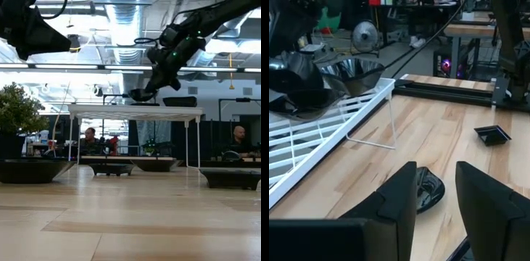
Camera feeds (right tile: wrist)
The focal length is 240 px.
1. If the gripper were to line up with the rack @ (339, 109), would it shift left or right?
left
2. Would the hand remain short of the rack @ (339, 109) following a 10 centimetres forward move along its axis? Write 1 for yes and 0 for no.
1
